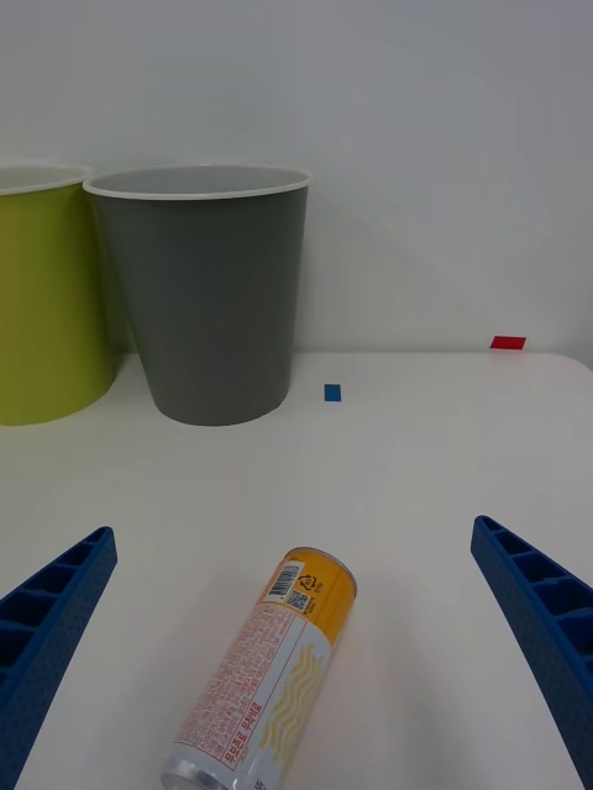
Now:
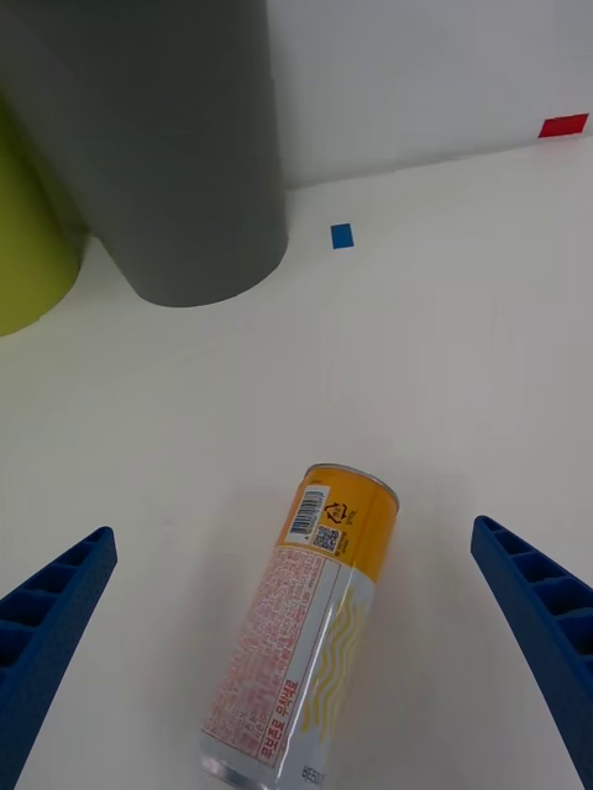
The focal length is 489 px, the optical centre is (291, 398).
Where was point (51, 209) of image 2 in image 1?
[106, 332]
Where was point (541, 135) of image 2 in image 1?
[492, 346]
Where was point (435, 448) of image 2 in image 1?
[390, 561]
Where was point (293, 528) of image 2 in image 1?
[271, 591]
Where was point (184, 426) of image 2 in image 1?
[183, 515]
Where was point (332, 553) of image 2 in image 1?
[301, 611]
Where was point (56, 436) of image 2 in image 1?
[70, 507]
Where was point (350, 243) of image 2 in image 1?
[338, 399]
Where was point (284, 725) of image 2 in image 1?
[246, 738]
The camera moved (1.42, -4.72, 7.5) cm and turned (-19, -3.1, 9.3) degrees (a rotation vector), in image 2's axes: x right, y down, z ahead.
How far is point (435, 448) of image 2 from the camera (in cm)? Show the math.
In image 1: (390, 561)
Lens distortion: small
Without the rotation = (390, 561) rotated by (19, 3.1, -9.3) degrees = (424, 375)
Parallax in y = 375 - 448 = -73 px
Pixels from centre = 375 - 398 = -23 px
Depth = (focal length * move down - pixels from centre * move ahead) / parallax = (489 * (-4.72) - (-23) * 7.5) / (-73) = (-2308.08 - (-172.5)) / (-73) = -2135.58 / (-73) = 29.3 cm
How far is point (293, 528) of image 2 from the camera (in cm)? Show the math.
In image 1: (271, 591)
Lens distortion: small
Without the rotation = (271, 591) rotated by (19, 3.1, -9.3) degrees = (315, 419)
Parallax in y = 419 - 528 = -109 px
Pixels from centre = 419 - 398 = 21 px
Depth = (focal length * move down - pixels from centre * move ahead) / parallax = (489 * (-4.72) - 21 * 7.5) / (-109) = (-2308.08 - 157.5) / (-109) = -2465.58 / (-109) = 22.6 cm
